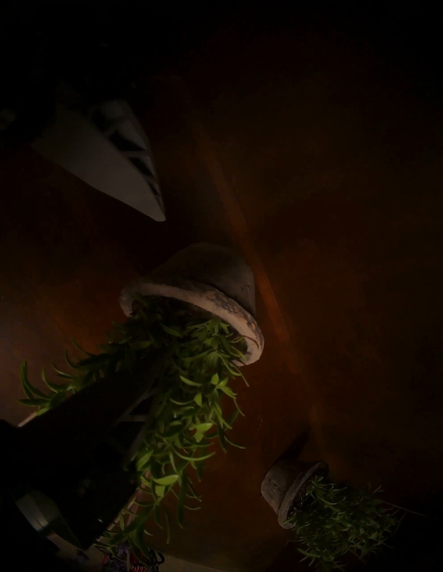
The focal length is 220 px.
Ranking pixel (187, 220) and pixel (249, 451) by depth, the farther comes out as pixel (249, 451).
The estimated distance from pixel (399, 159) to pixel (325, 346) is 7.6 inches.
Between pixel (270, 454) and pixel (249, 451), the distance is 1.8 inches.
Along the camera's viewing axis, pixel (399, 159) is 4.3 inches out.
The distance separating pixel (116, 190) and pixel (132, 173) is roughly 0.6 inches.
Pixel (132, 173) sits 3.0 inches from the camera.
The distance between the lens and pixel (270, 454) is 10.2 inches.
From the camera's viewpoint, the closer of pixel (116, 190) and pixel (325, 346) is pixel (116, 190).
